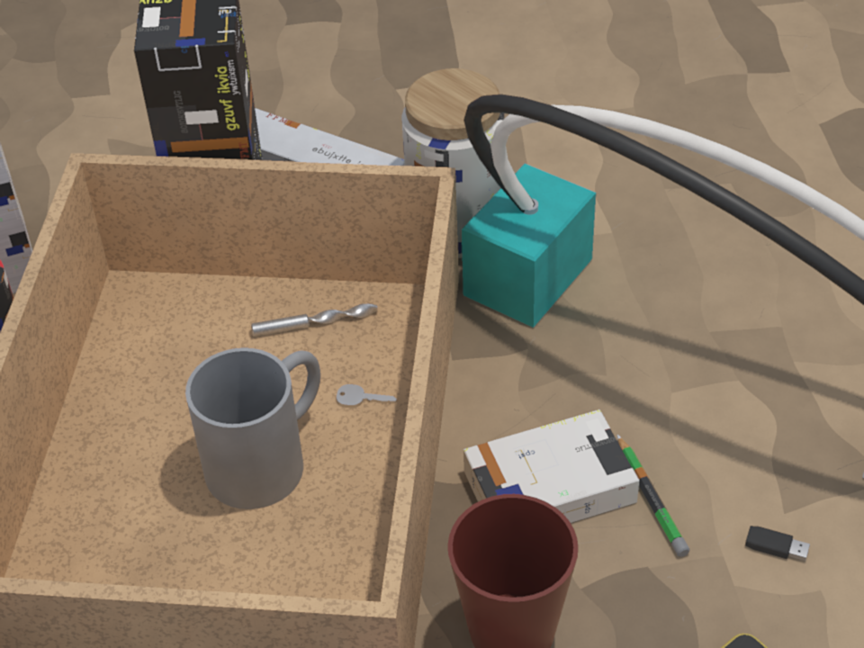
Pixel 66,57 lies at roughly 58.5 in from the camera.
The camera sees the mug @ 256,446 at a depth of 41.5 in.
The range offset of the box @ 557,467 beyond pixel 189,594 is 6.8 in.
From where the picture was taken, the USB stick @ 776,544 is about 41.7 in away.
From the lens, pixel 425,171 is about 46.1 in away.
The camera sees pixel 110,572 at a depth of 42.1 in.
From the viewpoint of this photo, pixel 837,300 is 48.4 in away.
